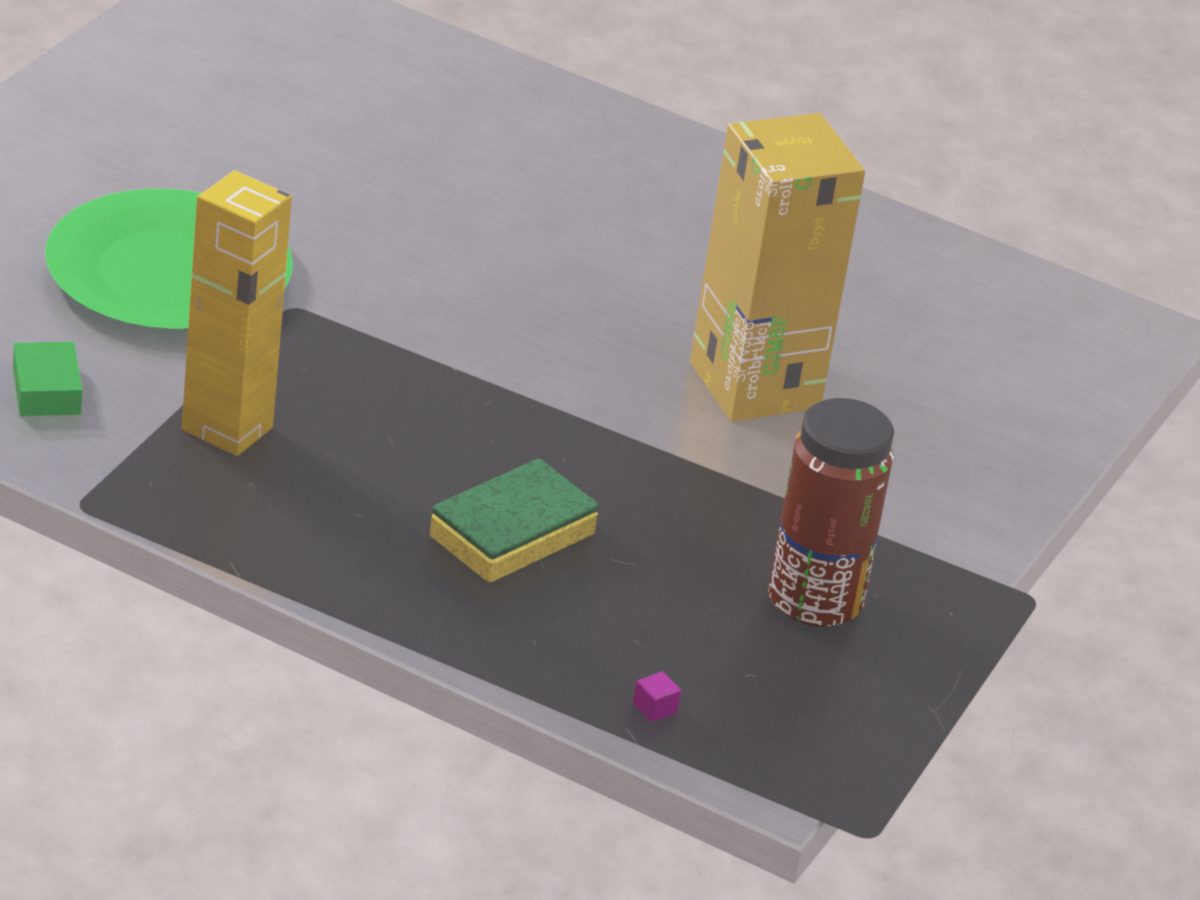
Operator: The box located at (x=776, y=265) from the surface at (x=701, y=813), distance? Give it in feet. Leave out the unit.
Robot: 1.3
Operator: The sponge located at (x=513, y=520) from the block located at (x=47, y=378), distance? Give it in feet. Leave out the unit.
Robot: 1.1
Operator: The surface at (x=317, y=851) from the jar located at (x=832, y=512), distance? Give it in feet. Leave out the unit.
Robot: 3.9
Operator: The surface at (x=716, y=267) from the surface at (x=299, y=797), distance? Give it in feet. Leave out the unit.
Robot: 3.5
